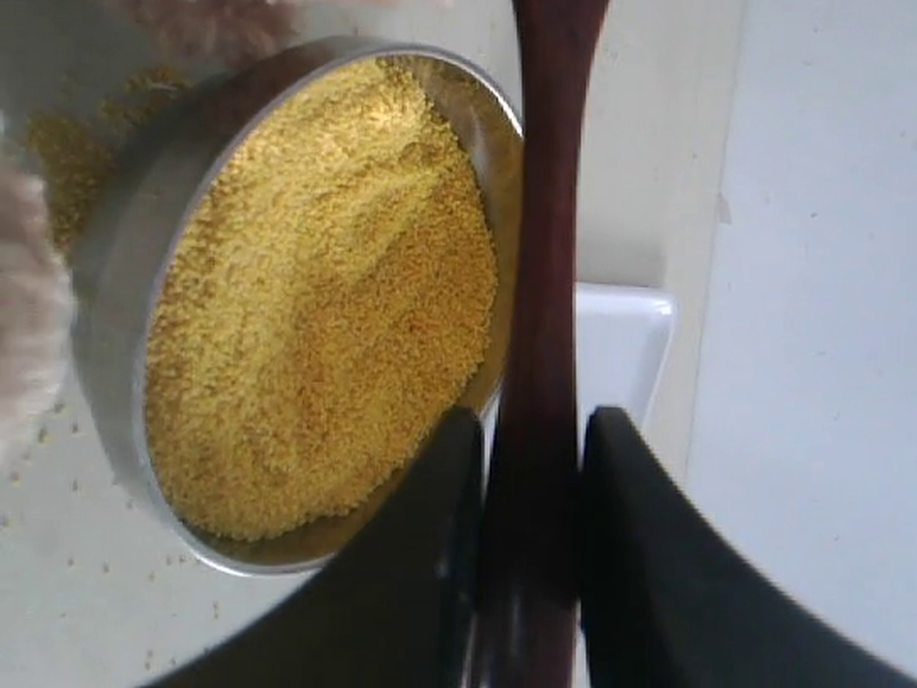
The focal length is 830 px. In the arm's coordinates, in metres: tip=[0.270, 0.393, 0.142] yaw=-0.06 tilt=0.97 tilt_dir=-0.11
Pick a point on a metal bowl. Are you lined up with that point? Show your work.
Metal bowl: pixel (171, 163)
Where the gripper would land if lowered straight down: (152, 297)
Gap right in the picture ~ 0.013 m
Gap up in the picture ~ 0.024 m
Picture right, in the arm's axes = (cos(yaw), sin(yaw)) = (cos(-0.06), sin(-0.06)) = (0.998, -0.060)
Picture up, in the arm's axes = (-sin(yaw), cos(yaw)) = (0.060, 0.998)
Move = gap right * picture right + gap up * picture up = 0.013 * (0.998, -0.060) + 0.024 * (0.060, 0.998) = (0.014, 0.023) m
Target = tip + move = (0.270, 0.393) + (0.014, 0.023) = (0.284, 0.416) m
Length of the move = sqrt(0.014**2 + 0.023**2) = 0.027 m
Lined up (within 0.02 m)? 0.027 >= 0.02, so no
